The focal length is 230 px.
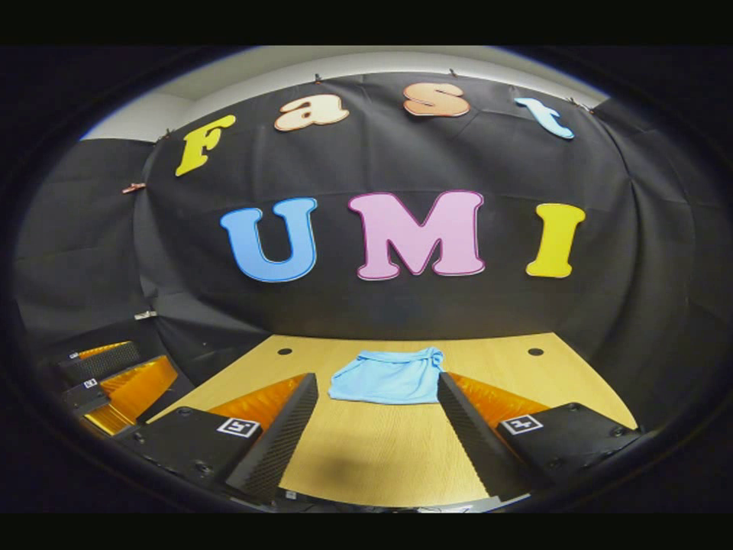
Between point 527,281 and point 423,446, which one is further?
point 527,281

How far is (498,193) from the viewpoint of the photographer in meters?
0.520

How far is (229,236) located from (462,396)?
0.794 meters

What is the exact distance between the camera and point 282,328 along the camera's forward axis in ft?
2.743

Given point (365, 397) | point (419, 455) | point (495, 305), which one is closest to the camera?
point (419, 455)

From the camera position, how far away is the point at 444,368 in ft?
2.034

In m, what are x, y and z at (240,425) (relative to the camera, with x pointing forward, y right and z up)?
(0.061, -0.053, -0.067)

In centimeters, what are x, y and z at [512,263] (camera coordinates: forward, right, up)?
(60.1, 44.5, 4.9)

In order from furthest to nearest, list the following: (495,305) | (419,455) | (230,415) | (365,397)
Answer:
1. (495,305)
2. (365,397)
3. (419,455)
4. (230,415)

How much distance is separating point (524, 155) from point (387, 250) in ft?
1.824

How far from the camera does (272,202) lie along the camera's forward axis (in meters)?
0.609

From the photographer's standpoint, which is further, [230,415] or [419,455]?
[419,455]

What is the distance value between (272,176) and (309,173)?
12.1 cm

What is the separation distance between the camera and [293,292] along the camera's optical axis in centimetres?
75.2

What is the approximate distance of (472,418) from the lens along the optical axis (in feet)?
0.244

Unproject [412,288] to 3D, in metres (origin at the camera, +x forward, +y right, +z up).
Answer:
(0.690, 0.139, -0.045)

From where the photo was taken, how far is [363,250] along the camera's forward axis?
2.143ft

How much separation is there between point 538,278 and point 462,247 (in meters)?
0.313

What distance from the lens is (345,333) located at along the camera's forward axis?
32.03 inches

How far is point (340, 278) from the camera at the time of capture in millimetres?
704

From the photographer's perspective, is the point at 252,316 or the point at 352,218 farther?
the point at 252,316

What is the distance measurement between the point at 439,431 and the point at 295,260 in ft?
2.149

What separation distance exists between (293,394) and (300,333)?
2.570 feet
